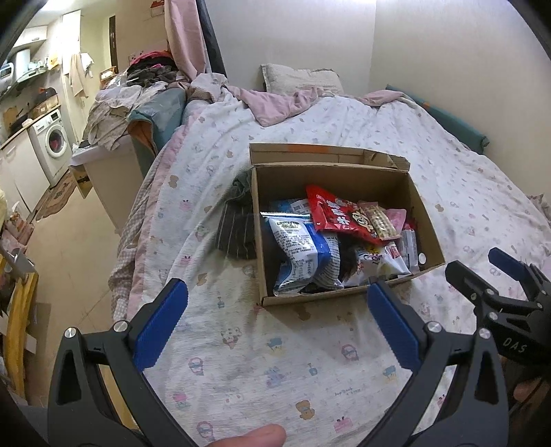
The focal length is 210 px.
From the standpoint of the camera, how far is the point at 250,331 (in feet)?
0.831

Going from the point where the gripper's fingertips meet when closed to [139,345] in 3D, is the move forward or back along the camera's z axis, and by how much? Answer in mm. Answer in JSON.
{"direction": "back", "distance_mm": 74}

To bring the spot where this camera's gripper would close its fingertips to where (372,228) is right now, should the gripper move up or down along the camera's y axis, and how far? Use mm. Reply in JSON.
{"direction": "up", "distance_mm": 24}

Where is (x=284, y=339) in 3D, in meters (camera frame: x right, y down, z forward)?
(0.010, 0.157, 0.249)

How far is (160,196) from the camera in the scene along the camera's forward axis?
1.149ft

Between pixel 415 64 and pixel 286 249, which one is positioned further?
pixel 415 64

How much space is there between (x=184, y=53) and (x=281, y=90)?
759 millimetres

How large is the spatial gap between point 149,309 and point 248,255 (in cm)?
27.0

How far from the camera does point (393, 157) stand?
379mm

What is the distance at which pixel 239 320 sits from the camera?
0.264 meters

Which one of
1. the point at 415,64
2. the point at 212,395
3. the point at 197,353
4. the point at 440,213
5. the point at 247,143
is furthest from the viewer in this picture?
the point at 415,64

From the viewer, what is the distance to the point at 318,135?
0.643 metres

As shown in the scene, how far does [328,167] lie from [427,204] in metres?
0.323

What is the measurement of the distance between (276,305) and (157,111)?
18.28 inches

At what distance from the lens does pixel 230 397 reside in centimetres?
18.5

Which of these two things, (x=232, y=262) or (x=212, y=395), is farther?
(x=232, y=262)

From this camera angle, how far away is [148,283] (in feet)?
0.942

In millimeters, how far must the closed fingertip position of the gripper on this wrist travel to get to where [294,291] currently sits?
121

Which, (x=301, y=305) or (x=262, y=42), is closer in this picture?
(x=301, y=305)

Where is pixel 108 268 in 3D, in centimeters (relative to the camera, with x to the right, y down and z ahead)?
(-84.2, 23.7, 79.7)

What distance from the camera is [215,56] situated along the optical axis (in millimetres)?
832

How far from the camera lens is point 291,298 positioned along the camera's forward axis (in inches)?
8.79

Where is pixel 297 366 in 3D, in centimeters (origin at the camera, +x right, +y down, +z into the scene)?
(2.6, 18.4, 22.3)

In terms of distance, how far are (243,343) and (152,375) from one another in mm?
140

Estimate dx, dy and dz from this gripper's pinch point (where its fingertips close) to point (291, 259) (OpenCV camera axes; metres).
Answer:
(0.016, 0.006, 0.095)

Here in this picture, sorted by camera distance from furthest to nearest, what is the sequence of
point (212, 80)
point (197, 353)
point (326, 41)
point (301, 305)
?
point (326, 41)
point (212, 80)
point (301, 305)
point (197, 353)

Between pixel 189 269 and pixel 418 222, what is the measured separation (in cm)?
39.1
